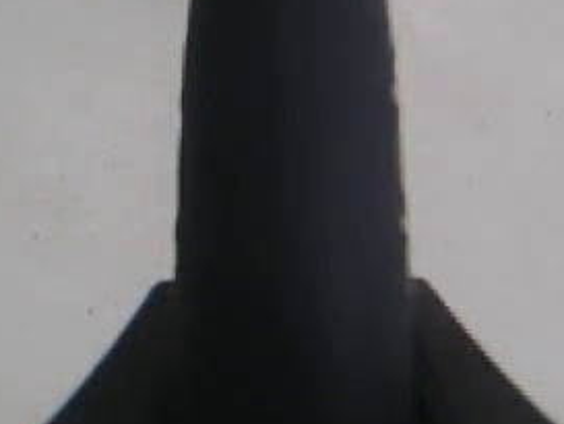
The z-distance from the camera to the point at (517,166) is 29.7 cm.
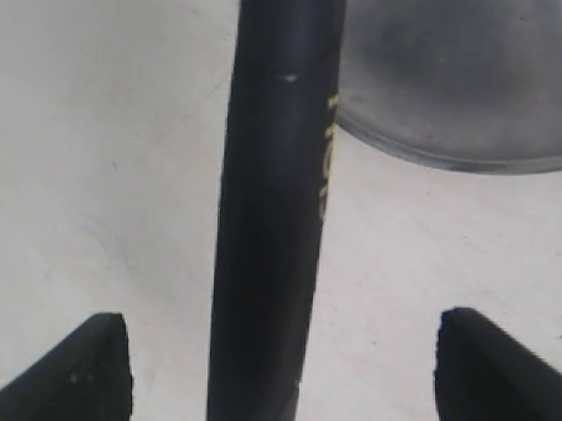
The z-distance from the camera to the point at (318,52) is 10.4 cm.
